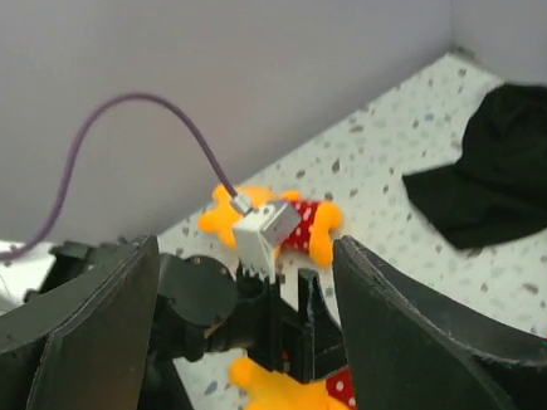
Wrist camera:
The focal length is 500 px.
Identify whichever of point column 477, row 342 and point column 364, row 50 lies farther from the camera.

Looks like point column 364, row 50.

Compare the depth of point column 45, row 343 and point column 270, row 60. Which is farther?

I'd go with point column 270, row 60.

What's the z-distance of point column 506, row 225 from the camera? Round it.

Estimated at 67 cm.

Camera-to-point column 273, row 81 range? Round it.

The depth is 82 cm.

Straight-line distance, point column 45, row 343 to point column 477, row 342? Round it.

Looks like 6 cm.

